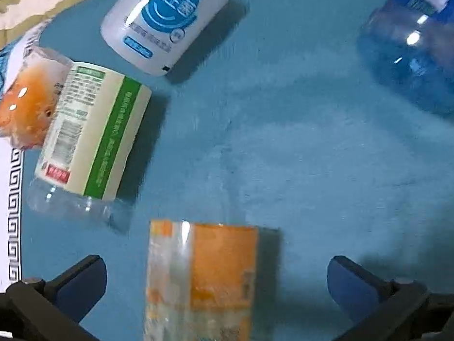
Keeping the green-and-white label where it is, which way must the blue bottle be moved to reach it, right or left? left
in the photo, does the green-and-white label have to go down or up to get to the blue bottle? up
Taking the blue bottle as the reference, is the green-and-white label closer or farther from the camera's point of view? farther
